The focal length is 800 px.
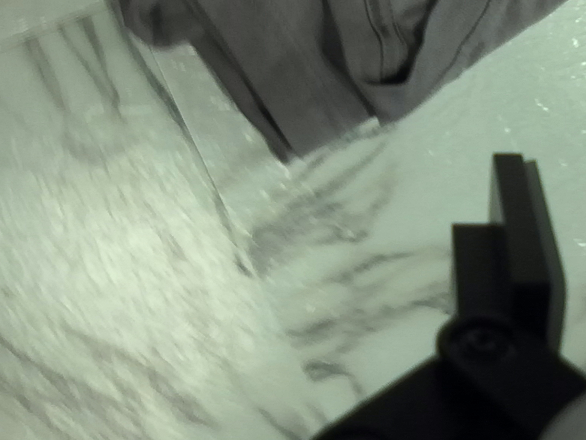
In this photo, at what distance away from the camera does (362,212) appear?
37.9 cm

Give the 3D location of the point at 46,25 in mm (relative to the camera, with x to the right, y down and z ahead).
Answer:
(-104, -84, 369)

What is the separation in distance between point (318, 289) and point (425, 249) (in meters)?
0.054

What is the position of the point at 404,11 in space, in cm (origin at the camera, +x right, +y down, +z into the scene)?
(4.5, -8.4, 32.4)

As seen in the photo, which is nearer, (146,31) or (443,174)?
(146,31)

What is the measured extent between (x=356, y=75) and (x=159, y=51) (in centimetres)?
9.6

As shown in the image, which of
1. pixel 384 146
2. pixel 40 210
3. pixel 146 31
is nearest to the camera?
pixel 146 31

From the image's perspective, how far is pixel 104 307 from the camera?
0.406m

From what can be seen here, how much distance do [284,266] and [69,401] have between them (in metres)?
0.127

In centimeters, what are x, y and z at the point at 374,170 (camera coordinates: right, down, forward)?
(3.8, -2.3, 37.3)

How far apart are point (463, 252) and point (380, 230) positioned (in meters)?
0.252

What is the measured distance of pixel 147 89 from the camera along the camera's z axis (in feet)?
1.222

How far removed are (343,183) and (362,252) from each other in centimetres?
3.5

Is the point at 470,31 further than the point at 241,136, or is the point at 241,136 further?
the point at 241,136

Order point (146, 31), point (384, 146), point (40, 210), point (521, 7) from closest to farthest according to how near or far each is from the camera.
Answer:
1. point (521, 7)
2. point (146, 31)
3. point (384, 146)
4. point (40, 210)

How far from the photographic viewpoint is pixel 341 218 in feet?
1.251

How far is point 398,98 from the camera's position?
12.68 inches

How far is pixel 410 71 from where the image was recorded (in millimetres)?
325

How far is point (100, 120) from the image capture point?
0.379 meters

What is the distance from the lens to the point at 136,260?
0.397 m

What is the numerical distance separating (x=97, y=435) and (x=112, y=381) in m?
0.031

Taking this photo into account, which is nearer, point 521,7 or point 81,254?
point 521,7

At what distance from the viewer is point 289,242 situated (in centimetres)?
38.7
